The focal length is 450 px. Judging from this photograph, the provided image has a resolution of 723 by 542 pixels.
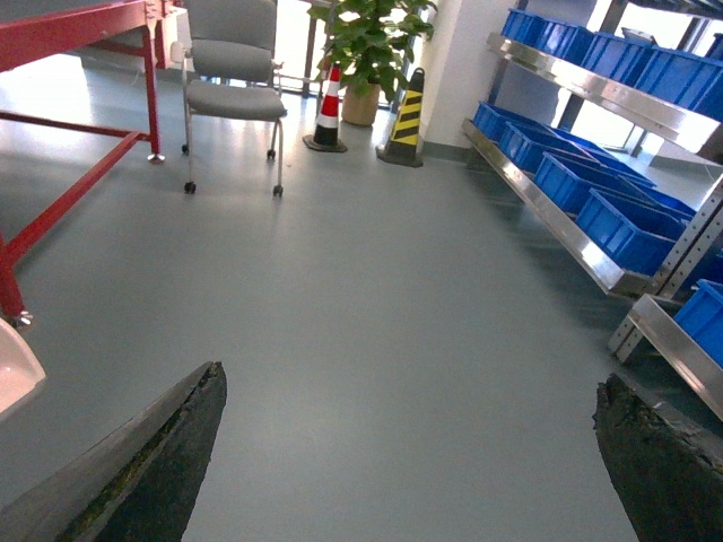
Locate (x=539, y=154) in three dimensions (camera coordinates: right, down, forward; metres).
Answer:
(0.925, -0.691, 2.469)

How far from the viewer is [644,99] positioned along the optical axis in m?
1.603

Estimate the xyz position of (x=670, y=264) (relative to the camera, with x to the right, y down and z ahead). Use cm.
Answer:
(110.0, -5.3, 164.2)

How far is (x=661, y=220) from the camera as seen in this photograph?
191.8 cm

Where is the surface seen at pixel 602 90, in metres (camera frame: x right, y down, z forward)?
(0.948, -0.775, 1.832)

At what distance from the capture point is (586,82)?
1942 mm

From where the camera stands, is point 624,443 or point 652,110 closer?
point 624,443

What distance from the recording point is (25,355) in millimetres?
275

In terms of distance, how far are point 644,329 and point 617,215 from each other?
47.5cm

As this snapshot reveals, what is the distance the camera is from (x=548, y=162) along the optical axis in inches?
89.79

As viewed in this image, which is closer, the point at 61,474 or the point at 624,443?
the point at 61,474

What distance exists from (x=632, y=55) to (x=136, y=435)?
2199mm

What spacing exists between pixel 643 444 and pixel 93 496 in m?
0.091

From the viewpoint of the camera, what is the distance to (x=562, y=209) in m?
2.123

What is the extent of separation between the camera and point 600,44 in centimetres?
198.0

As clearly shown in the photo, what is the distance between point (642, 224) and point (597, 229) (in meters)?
0.234

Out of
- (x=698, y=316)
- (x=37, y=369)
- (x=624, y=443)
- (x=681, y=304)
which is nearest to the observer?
(x=624, y=443)

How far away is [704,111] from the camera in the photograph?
143.2cm

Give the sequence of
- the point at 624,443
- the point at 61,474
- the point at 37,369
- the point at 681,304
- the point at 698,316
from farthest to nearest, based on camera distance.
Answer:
the point at 681,304
the point at 698,316
the point at 37,369
the point at 624,443
the point at 61,474

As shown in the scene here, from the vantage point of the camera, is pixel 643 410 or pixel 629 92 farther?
pixel 629 92

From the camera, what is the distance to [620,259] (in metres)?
1.728
